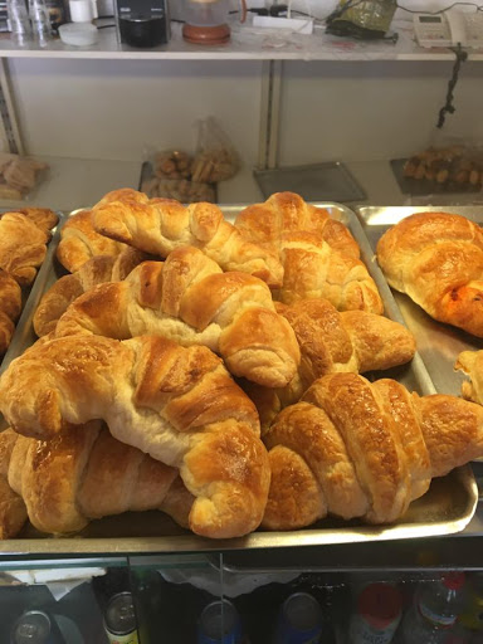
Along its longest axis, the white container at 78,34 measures 0.09 m.
